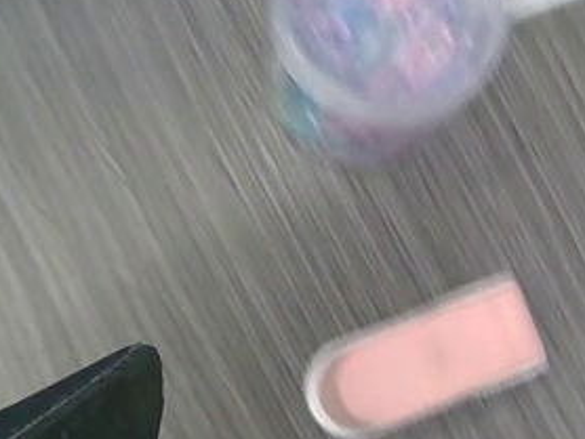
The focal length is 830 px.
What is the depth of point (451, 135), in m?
0.26
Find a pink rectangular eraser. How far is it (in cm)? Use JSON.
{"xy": [470, 345], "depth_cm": 21.0}
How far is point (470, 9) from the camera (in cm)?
21.4
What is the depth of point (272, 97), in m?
0.25
